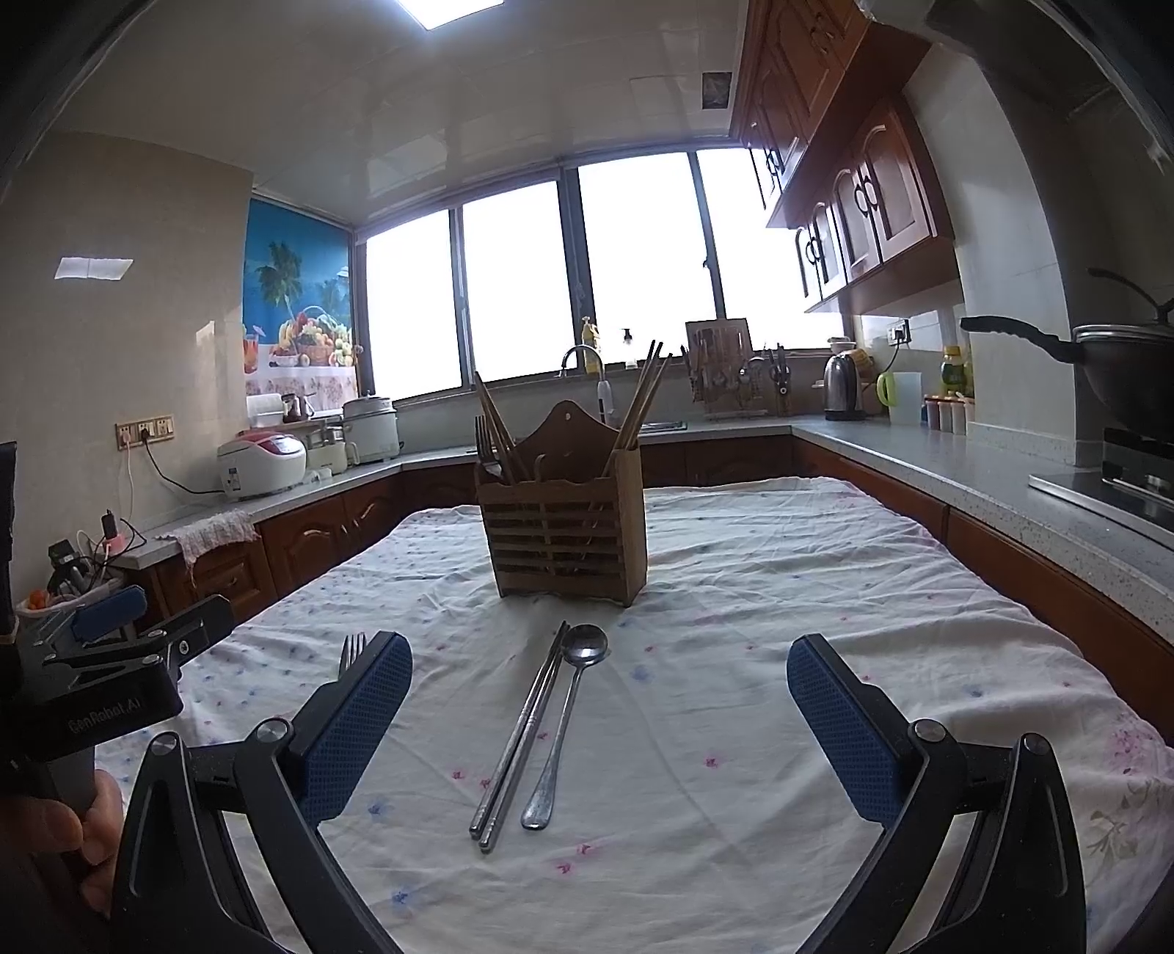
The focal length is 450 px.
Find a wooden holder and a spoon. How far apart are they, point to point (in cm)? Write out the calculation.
Wooden holder: pixel (564, 538), depth: about 40.5 cm
Spoon: pixel (585, 643), depth: about 31.4 cm
Offset in the image plane: about 7.2 cm
Depth offset = 40.5 - 31.4 = 9.1 cm
Distance = sqrt(offset in the image plane^2 + depth offset^2) = sqrt(7.2^2 + 9.1^2) = 11.6 cm
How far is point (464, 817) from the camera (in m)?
0.17
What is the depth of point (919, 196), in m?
0.63
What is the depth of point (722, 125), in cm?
156.1
